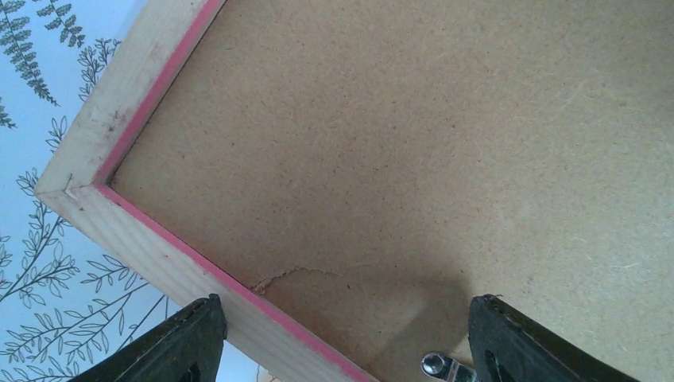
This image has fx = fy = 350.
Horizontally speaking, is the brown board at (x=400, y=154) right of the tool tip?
Yes
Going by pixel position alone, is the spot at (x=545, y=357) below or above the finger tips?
Below
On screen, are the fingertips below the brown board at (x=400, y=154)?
Yes
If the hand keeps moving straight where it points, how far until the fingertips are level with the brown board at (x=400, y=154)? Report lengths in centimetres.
2.0
